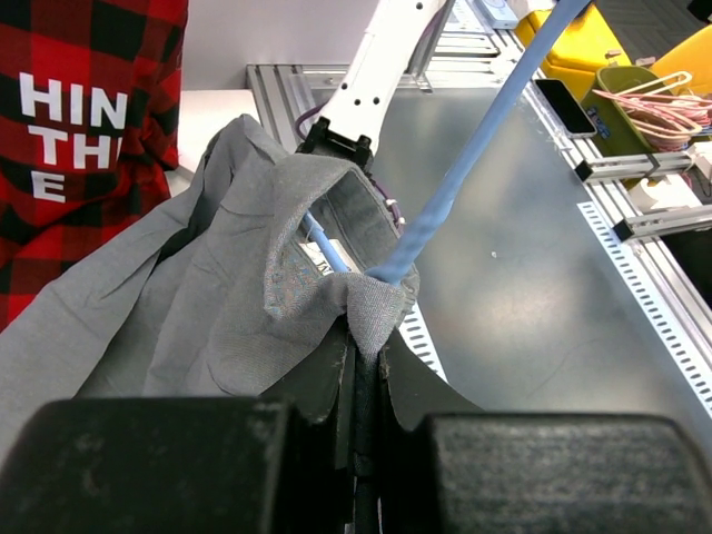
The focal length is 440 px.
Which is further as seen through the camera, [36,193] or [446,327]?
[446,327]

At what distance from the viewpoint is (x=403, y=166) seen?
0.663 meters

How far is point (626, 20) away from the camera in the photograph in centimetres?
260.6

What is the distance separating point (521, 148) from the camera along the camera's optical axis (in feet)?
2.475

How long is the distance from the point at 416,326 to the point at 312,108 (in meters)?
0.381

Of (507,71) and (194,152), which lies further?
(507,71)

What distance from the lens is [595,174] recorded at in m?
0.734

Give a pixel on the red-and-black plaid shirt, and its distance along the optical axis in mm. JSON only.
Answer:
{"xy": [101, 46], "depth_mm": 351}

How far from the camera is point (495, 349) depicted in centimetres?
53.9

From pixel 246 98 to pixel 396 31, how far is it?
1.031 ft

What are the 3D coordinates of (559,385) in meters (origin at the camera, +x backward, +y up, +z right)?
(-0.535, -0.146, 0.244)

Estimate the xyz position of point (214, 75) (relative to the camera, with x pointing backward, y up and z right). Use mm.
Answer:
(-687, 307, -235)

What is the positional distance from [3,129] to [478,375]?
53.1 cm

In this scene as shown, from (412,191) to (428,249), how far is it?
3.97 inches

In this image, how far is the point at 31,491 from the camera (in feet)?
0.101

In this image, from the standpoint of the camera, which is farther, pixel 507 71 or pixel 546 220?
pixel 507 71

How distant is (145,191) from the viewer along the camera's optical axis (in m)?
0.502

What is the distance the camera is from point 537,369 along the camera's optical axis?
53.9cm
